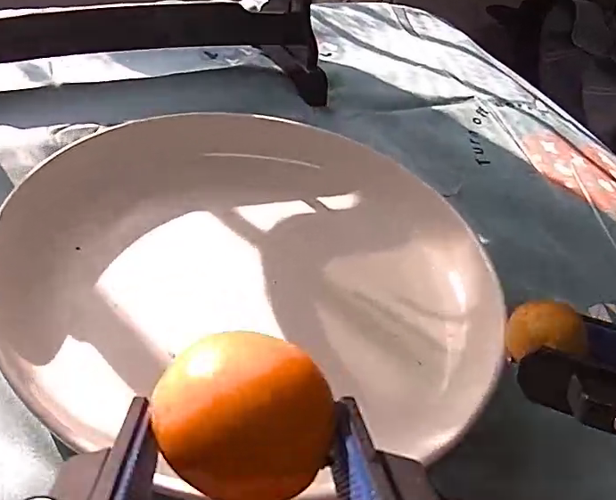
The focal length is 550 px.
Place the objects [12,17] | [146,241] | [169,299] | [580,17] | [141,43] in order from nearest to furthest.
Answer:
[169,299] → [146,241] → [12,17] → [141,43] → [580,17]

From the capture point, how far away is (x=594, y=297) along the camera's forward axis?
1.072 ft

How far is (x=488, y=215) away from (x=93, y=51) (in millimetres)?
341

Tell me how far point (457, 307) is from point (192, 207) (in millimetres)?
161

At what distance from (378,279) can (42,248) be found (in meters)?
0.18

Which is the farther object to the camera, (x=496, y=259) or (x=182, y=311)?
(x=496, y=259)

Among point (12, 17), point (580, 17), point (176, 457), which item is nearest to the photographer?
point (176, 457)

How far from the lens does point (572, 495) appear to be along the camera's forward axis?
8.93 inches

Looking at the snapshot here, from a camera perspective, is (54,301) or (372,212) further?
(372,212)

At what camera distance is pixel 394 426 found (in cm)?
22.9

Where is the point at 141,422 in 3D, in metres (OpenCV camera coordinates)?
(-0.034, 0.036, 0.106)

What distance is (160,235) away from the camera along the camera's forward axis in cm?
29.3

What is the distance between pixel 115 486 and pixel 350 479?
4.6 cm

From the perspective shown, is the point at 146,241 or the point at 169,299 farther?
the point at 146,241

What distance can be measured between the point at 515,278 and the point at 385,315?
0.10 metres

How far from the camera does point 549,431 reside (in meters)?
0.25

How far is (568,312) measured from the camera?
0.17 m

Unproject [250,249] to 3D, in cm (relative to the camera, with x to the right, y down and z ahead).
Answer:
(-3.2, -0.1, 30.1)

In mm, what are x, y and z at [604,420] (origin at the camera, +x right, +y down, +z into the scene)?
(86, 47, 135)

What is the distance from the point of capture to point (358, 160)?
353mm

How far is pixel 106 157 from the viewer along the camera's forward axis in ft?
1.00

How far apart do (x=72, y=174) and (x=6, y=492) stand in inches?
7.10

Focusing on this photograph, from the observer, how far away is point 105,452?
0.09m
